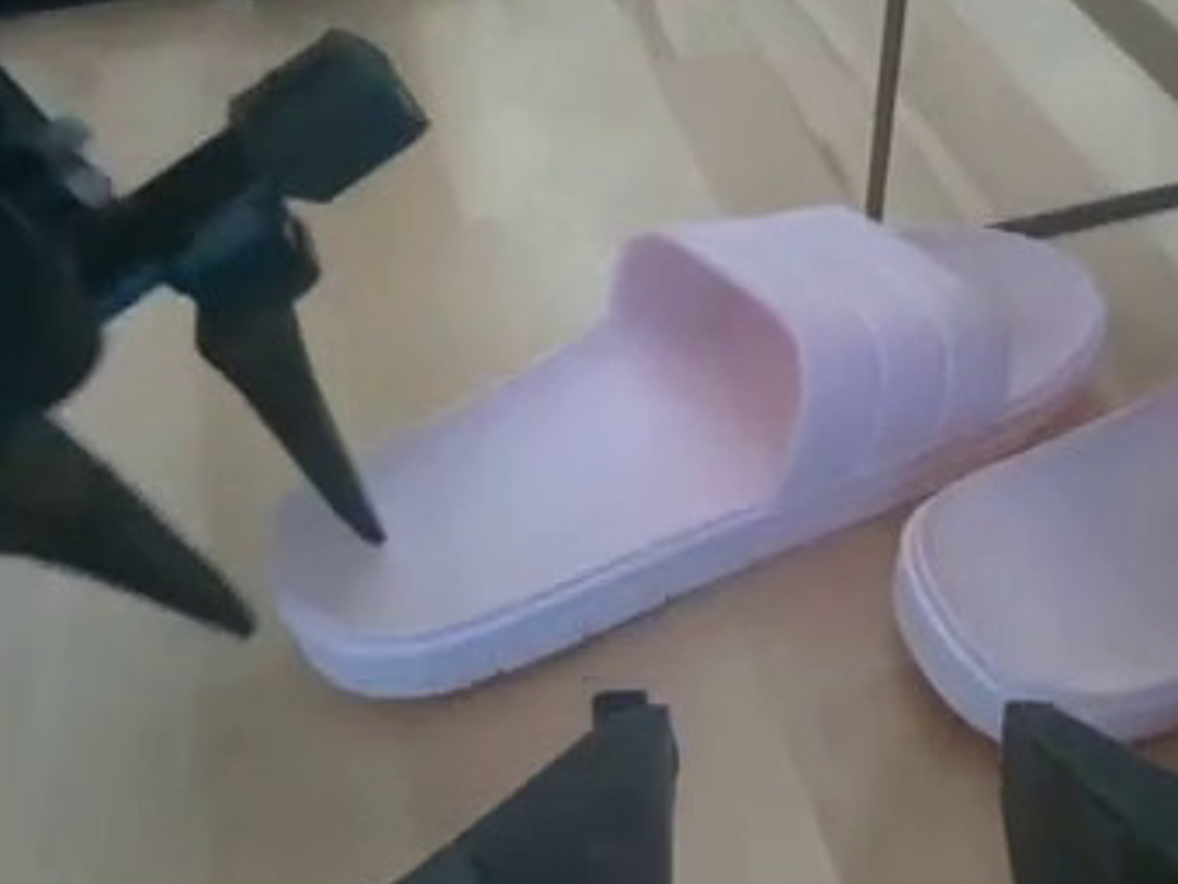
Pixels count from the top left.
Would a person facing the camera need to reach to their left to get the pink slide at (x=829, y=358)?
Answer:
yes
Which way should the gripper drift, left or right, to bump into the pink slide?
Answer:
right
